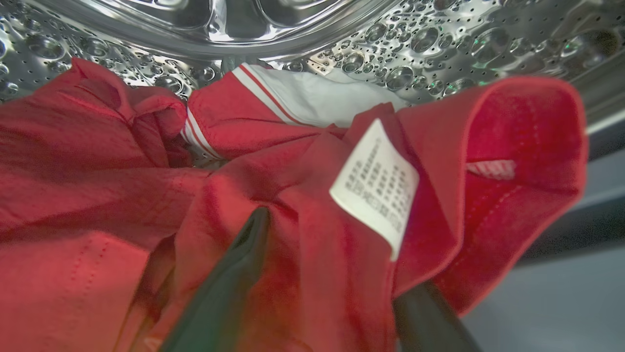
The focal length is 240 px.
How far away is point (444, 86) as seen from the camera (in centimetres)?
23.8

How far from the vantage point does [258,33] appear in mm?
265

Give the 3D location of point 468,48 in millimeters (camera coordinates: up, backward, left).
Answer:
(114, -218, -146)

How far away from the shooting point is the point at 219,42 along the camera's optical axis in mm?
259

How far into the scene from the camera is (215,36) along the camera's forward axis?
0.837 feet

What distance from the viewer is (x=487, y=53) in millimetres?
210

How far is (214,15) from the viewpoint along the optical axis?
0.240m

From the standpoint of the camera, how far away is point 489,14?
201mm

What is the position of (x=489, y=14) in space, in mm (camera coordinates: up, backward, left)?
(136, -201, -155)

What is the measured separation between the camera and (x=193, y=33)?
0.809 feet

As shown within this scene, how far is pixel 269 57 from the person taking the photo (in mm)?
278
